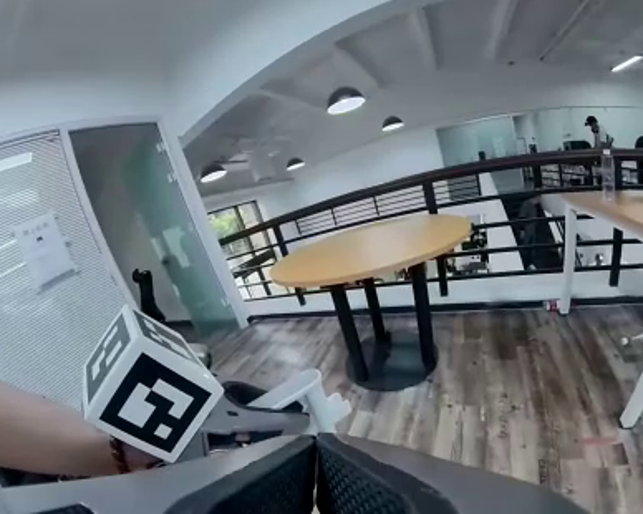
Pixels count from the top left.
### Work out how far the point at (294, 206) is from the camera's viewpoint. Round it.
about 8.56 m

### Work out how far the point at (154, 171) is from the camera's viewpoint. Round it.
about 2.37 m

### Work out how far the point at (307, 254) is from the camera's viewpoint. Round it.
about 1.38 m

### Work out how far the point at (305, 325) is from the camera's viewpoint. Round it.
about 2.21 m

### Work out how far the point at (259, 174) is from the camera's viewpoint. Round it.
about 5.69 m

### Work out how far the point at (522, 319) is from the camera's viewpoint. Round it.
about 1.35 m

